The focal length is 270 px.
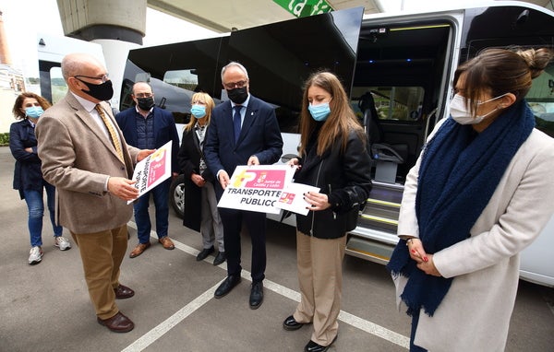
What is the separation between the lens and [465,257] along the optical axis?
1.10m

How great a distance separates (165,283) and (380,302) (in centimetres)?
212

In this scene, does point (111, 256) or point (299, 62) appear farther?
point (299, 62)

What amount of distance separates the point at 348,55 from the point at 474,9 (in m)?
1.05

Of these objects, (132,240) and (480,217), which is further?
(132,240)

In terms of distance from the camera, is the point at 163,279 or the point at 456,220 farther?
the point at 163,279

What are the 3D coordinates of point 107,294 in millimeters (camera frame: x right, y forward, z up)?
(-1324, 2133, -927)

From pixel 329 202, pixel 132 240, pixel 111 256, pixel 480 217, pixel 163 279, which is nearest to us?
pixel 480 217

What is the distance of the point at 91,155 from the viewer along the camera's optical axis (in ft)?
6.08

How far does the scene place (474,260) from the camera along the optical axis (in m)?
1.08

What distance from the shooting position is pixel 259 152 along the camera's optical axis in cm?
237

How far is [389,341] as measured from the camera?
6.92 ft

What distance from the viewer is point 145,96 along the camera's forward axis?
9.91 ft

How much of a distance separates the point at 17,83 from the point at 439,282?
29.4 m

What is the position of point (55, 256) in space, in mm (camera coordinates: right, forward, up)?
(-2621, 3234, -958)

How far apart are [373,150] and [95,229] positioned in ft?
11.7

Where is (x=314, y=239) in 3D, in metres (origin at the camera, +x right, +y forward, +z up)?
(0.24, 1.79, -0.41)

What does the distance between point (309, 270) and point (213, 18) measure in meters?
14.2

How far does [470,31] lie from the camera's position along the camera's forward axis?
232 centimetres

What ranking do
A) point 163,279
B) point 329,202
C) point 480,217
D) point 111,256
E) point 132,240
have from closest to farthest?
point 480,217 → point 329,202 → point 111,256 → point 163,279 → point 132,240

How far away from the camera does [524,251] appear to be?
7.25 ft

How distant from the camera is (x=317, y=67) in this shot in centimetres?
282

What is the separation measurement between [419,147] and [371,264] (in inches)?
100
